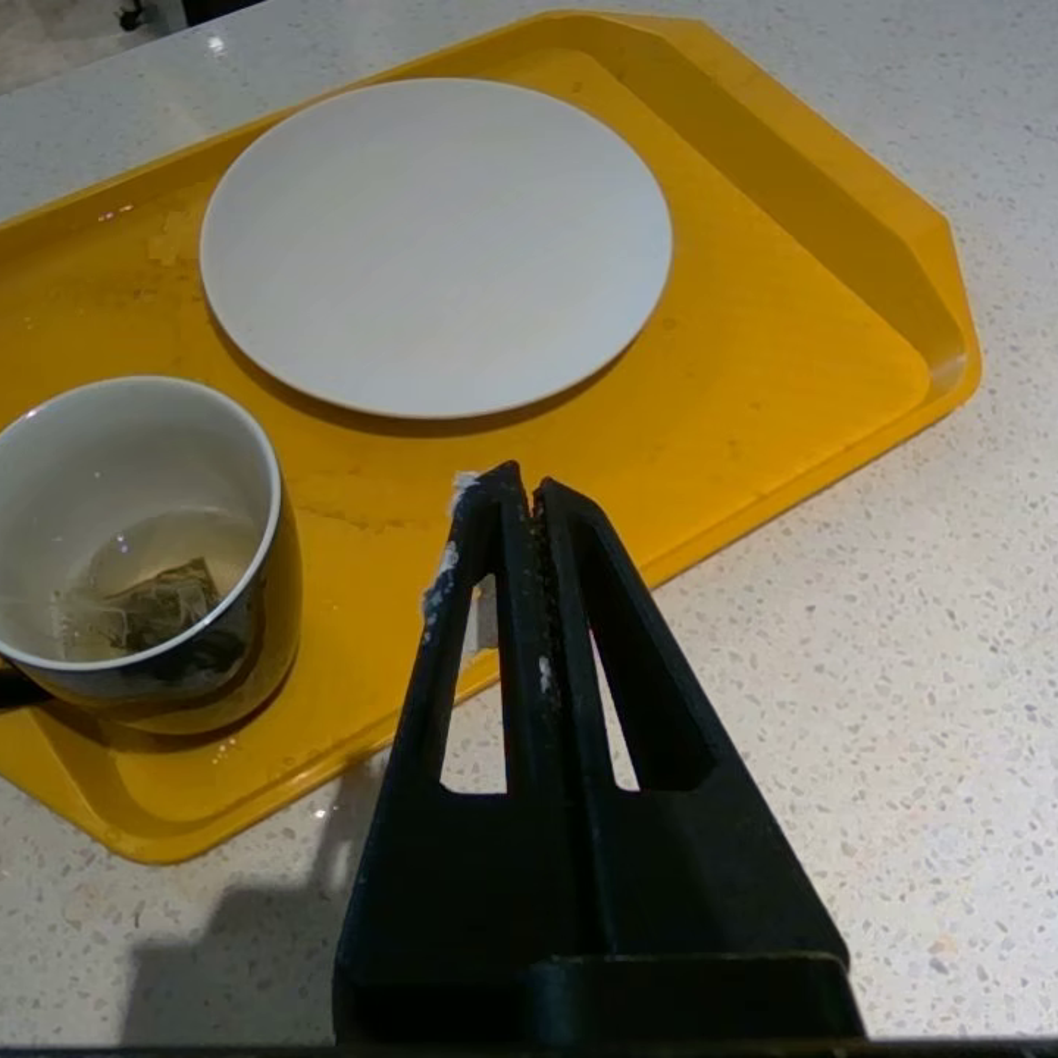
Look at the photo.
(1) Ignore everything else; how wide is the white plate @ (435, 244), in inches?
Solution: Around 8.0 in across.
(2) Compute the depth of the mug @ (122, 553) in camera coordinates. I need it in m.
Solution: 0.315 m from the camera.
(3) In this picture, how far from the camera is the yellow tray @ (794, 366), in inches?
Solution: Maybe 15.8 in.
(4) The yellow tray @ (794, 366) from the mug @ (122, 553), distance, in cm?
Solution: Roughly 27.7 cm.
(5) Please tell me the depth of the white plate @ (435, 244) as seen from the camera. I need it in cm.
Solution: Roughly 42.6 cm.
